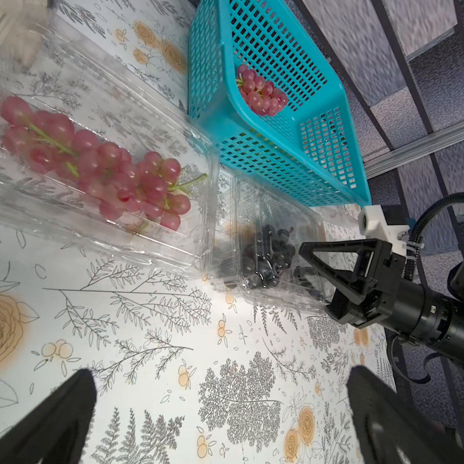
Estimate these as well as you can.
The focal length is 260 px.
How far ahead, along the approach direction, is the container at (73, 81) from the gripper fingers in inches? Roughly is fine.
Around 8 inches.

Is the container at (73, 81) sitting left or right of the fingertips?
Left.

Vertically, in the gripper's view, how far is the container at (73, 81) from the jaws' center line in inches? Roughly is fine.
Up by 4 inches.

